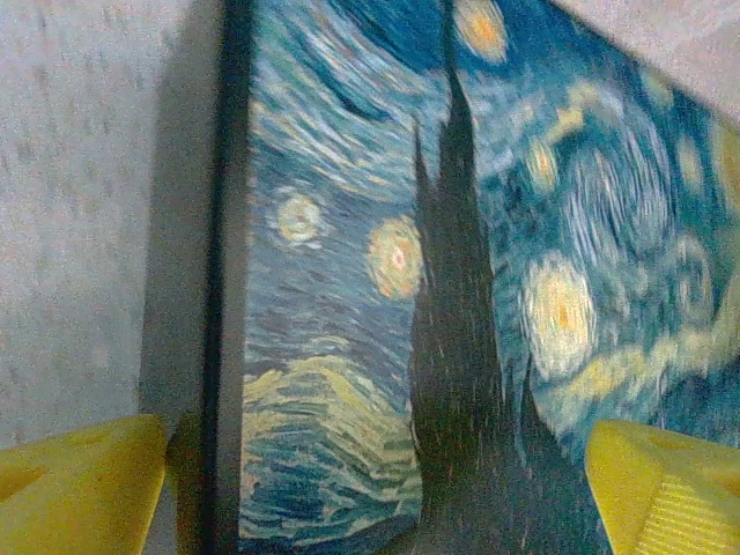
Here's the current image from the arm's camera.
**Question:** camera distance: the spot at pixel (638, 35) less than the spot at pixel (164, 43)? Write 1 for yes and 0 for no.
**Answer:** 0

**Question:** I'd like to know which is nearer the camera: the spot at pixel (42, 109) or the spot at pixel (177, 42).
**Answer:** spot at pixel (42, 109)

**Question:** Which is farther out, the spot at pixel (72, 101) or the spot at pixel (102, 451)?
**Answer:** spot at pixel (72, 101)

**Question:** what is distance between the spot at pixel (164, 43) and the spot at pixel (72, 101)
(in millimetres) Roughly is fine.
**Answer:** 36

